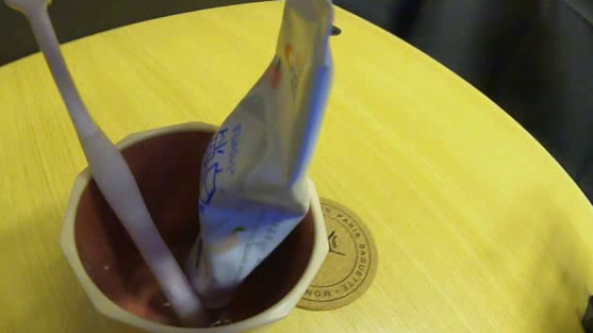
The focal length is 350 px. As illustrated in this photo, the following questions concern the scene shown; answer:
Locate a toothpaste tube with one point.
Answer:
[264, 145]

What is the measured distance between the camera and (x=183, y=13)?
1.394ft

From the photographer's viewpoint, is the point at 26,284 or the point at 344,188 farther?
the point at 344,188

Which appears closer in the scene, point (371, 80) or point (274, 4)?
point (371, 80)

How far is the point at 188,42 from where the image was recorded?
0.38 metres

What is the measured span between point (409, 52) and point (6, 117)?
21.87 inches

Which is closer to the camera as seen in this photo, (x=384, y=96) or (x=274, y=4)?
(x=384, y=96)

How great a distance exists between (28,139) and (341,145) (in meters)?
0.28

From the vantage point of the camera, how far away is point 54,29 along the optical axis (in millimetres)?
297

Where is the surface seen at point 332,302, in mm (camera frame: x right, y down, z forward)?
(27, 94, 198)

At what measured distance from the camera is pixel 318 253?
0.09 metres

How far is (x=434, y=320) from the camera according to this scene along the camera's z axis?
20.9 centimetres

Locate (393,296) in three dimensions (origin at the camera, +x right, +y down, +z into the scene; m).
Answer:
(0.072, 0.096, 0.214)

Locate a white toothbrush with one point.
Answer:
[79, 126]

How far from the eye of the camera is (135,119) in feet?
0.88

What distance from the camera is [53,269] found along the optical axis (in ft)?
0.53

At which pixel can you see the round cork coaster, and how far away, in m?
(341,259), 0.222 m

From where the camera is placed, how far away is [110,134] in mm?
249

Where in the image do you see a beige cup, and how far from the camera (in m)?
[72,243], 0.076 m

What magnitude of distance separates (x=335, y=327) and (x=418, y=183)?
0.17 m

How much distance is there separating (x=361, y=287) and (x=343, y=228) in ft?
0.17
